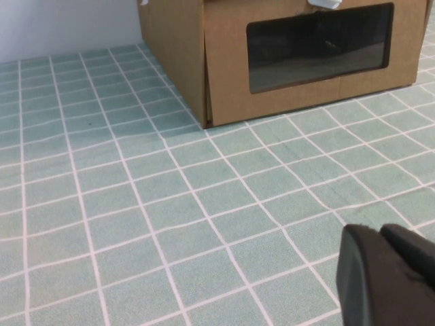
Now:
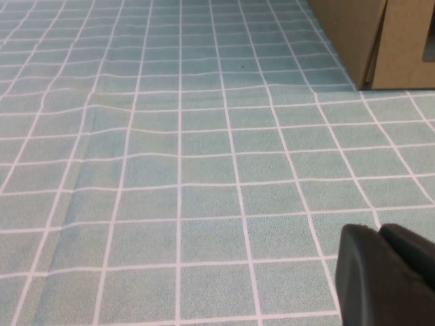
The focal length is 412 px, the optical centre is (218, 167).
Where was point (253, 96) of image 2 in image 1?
[103, 152]
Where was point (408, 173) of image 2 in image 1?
[254, 201]
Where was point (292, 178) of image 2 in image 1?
[148, 232]
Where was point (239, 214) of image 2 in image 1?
[95, 286]
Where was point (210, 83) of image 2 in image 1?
[55, 147]
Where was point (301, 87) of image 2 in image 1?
[150, 135]
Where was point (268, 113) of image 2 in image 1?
[119, 167]
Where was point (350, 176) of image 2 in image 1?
[203, 216]
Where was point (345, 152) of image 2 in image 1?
[197, 193]
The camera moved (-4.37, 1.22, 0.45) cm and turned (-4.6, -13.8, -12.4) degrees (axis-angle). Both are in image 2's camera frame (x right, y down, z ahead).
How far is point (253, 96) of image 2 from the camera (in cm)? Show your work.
Same point in image 1: (103, 152)
Lens distortion: small
With the camera's turn undone = (103, 152) rotated by (4.6, 13.8, 12.4) degrees = (213, 107)
Parallax in x = 213 - 253 = -40 px
Pixels from centre = 213 - 218 = -5 px
Depth = (focal length · move right - pixels from centre · move ahead) / parallax = (412 · (-4.37) - (-5) · 0.45) / (-40) = (-1800.44 - (-2.25)) / (-40) = -1798.19 / (-40) = 45.0 cm
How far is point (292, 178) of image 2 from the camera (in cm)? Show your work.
Same point in image 1: (148, 232)
Lens distortion: small
With the camera's turn undone = (148, 232) rotated by (4.6, 13.8, 12.4) degrees = (239, 192)
Parallax in x = 239 - 292 = -53 px
Pixels from centre = 239 - 218 = 21 px
Depth = (focal length · move right - pixels from centre · move ahead) / parallax = (412 · (-4.37) - 21 · 0.45) / (-53) = (-1800.44 - 9.45) / (-53) = -1809.89 / (-53) = 34.1 cm
